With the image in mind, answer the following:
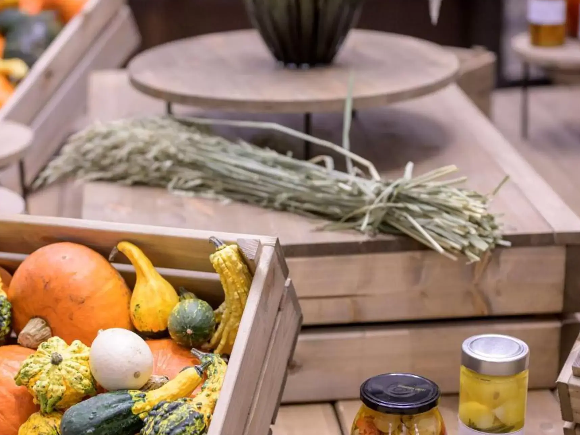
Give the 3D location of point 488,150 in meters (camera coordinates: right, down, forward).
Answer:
(0.46, -0.16, 2.60)

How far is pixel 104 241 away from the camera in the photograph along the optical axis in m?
1.79

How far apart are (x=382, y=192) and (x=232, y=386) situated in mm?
693

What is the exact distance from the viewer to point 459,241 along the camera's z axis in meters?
2.03

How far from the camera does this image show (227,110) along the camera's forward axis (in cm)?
261

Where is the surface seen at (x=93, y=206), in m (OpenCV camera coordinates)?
(-0.41, -0.02, 2.30)

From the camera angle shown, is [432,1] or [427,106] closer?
[432,1]

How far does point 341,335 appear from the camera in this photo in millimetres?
2088

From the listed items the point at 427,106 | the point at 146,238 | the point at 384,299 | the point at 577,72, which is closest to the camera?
the point at 146,238

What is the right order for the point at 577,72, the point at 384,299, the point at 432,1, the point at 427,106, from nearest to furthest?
the point at 384,299, the point at 432,1, the point at 427,106, the point at 577,72

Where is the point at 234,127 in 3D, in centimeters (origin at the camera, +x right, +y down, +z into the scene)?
(-14, -23, 279)

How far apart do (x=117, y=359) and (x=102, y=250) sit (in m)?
0.29

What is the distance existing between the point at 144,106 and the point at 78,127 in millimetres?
431

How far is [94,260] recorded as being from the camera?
5.76 ft

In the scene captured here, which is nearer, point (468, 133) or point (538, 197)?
point (538, 197)

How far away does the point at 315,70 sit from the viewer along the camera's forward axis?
8.57 ft

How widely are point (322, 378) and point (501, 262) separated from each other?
402 millimetres

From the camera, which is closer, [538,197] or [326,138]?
[538,197]

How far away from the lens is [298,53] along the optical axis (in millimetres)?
2655

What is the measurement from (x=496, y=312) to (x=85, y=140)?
1072mm

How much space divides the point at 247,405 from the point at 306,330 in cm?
52

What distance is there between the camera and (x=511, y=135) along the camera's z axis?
369cm

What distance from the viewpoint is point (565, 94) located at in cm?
411
